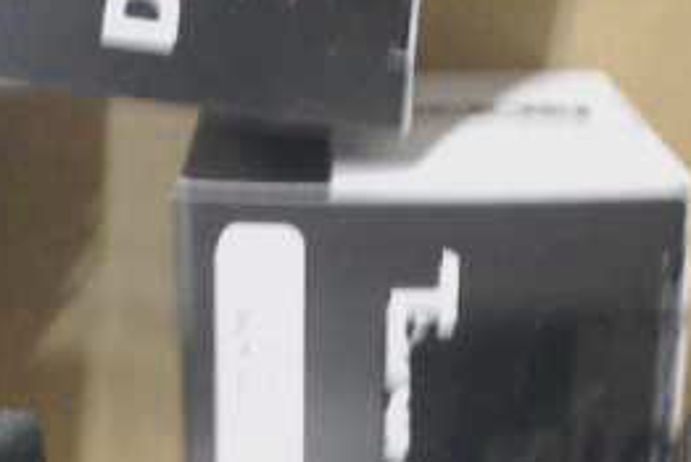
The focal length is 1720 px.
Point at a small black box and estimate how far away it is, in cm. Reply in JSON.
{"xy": [436, 423], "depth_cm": 16.2}
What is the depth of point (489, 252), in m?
0.156
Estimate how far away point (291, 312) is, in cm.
15.8
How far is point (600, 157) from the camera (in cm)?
16.3
